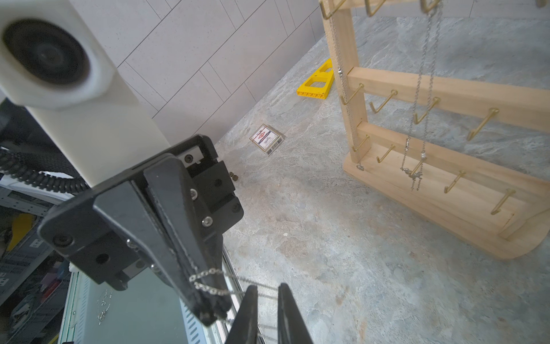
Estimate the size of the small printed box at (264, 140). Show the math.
True size ≈ 6.3 cm
Edge pixels: (259, 147), (275, 129)
Size in pixels = √((275 − 259)² + (147 − 129)²) = 24 px
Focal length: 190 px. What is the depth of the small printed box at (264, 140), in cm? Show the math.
Distance from the camera = focal length × true size ÷ size in pixels = 190 × 6.3 ÷ 24 = 49.9 cm
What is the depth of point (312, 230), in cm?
37.0
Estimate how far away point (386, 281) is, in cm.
28.2
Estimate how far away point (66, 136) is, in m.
0.100
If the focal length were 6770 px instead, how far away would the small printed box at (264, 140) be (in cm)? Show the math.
Distance from the camera = focal length × true size ÷ size in pixels = 6770 × 6.3 ÷ 24 = 1777.1 cm
